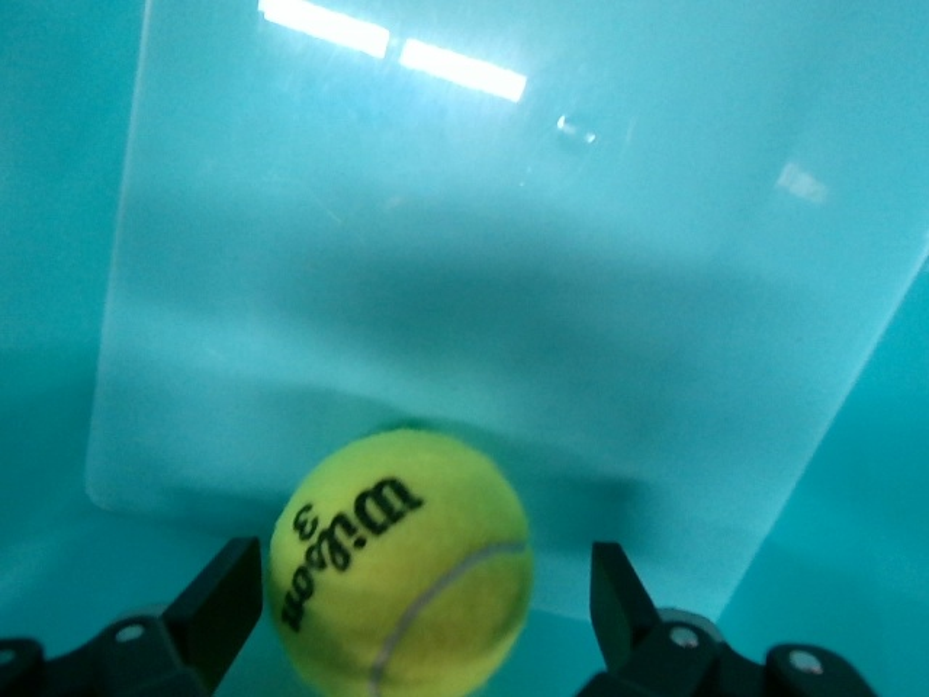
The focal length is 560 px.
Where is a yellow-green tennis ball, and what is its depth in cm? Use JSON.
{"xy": [399, 558], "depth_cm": 12.6}
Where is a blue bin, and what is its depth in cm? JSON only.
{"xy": [507, 260], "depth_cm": 15.8}
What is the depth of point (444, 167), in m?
0.150
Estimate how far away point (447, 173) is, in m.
0.150
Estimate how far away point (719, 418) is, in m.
0.177
